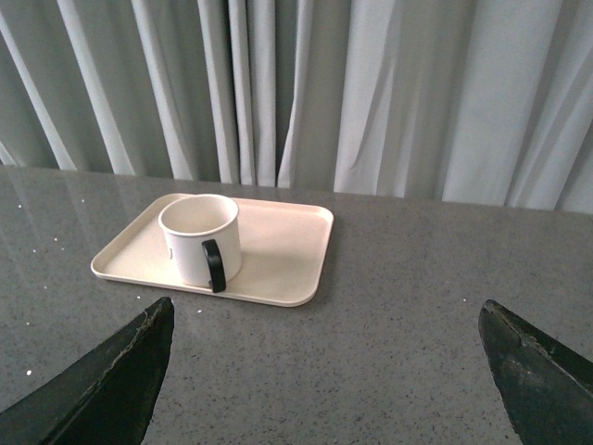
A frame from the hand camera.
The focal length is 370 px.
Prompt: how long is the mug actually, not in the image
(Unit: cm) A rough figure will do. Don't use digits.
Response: Twelve centimetres

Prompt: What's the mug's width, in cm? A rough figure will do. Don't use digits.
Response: Eight centimetres

